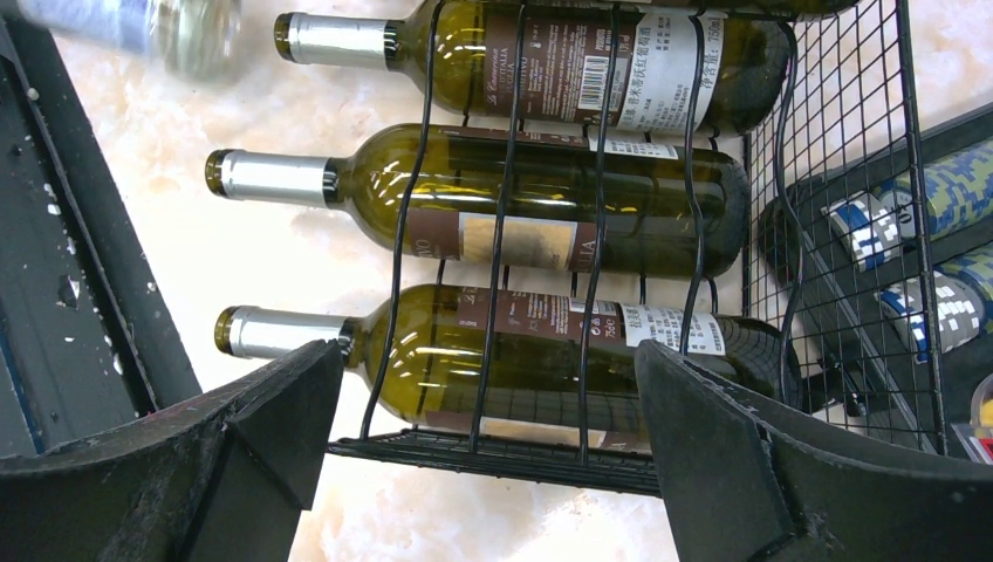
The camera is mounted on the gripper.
the dark green wine bottle seen at 436,354 distance along gripper axis: 52 mm
the dark green wine bottle seen at 436,354 horizontal side vs hand: left
